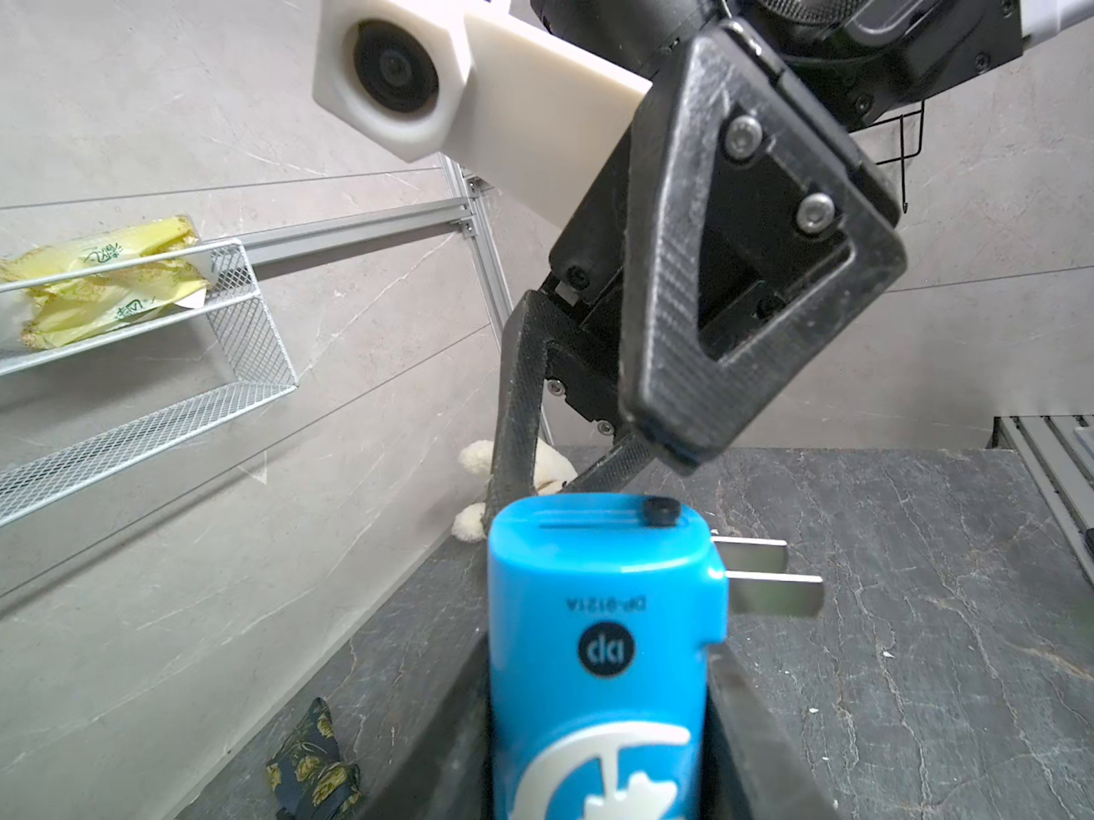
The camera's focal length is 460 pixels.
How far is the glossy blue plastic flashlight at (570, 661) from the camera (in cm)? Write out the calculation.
Real span ≈ 3.4 cm
Opposite edges: (491, 661), (705, 661)
Apparent span = 705 - 491 = 214 px
Depth = focal length * real span / apparent span = 460 * 3.4 / 214 = 7.3 cm
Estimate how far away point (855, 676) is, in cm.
37.2
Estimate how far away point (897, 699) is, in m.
0.350
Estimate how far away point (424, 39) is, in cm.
11.0
